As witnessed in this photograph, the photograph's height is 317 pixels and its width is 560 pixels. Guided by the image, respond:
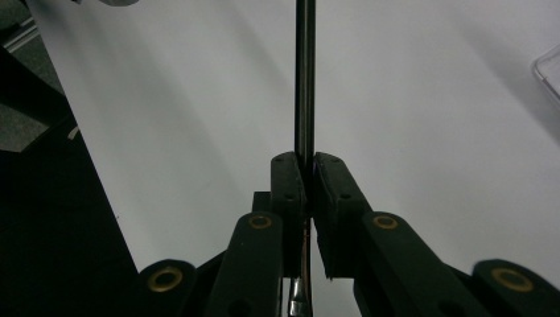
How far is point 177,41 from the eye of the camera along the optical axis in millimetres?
230

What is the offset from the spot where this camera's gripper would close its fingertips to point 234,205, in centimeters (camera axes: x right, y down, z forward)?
(-4.0, 2.6, 8.5)

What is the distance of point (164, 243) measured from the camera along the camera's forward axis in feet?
0.657

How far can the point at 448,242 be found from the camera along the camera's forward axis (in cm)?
17.3

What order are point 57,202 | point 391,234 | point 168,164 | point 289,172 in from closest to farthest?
point 391,234
point 289,172
point 168,164
point 57,202

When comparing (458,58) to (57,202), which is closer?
(458,58)

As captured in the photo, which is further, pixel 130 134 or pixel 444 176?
pixel 130 134

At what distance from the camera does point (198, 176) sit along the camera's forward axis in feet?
0.675

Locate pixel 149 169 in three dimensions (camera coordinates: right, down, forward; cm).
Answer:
(-9.6, 0.9, 21.3)

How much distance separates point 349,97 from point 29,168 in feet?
0.953

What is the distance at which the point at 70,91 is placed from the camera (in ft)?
0.779

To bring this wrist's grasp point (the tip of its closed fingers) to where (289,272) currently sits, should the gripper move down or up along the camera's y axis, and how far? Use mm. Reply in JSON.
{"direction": "down", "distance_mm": 25}

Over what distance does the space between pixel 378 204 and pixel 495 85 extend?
0.109 meters

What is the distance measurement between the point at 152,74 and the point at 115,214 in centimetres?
11.1

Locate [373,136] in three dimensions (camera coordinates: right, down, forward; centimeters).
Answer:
(6.3, -1.4, 19.2)

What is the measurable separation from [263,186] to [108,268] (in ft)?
0.502

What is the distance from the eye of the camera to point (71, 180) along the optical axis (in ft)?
0.860

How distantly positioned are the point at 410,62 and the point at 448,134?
0.181 ft

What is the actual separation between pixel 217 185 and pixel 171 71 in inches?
3.93

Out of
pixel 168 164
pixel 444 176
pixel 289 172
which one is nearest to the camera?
pixel 289 172

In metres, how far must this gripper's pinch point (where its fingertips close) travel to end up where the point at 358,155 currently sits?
0.091

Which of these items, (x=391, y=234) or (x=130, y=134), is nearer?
(x=391, y=234)

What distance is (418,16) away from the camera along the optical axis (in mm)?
202

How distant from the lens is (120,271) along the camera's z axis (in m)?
0.236

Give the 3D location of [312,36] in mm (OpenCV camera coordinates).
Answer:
(10, -36, 85)

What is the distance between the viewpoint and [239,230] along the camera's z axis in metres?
0.067

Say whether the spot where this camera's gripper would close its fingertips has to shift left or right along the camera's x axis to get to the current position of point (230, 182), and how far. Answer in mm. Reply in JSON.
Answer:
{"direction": "left", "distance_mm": 43}
